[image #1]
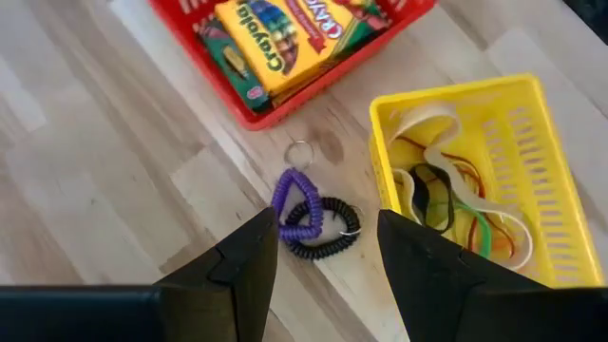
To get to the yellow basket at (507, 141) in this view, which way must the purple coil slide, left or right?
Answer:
right
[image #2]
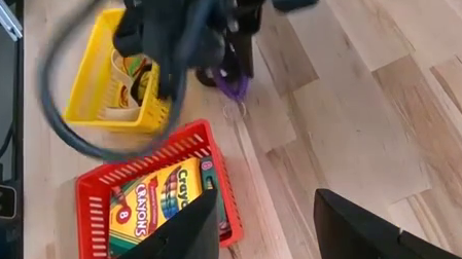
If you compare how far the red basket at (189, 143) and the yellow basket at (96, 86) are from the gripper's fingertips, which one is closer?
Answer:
the red basket
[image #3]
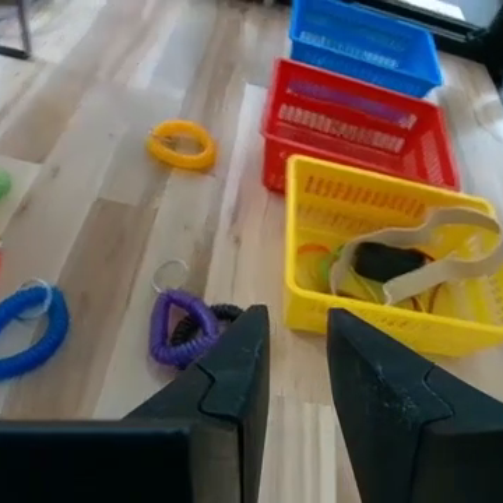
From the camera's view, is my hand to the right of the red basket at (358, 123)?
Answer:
no
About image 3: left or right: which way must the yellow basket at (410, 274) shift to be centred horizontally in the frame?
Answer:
left
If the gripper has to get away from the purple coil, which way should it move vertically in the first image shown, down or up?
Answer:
up
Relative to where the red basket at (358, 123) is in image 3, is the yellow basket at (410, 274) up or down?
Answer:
down
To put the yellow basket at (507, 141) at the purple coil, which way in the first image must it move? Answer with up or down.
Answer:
down
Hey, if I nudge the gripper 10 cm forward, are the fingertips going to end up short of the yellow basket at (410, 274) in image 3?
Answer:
yes
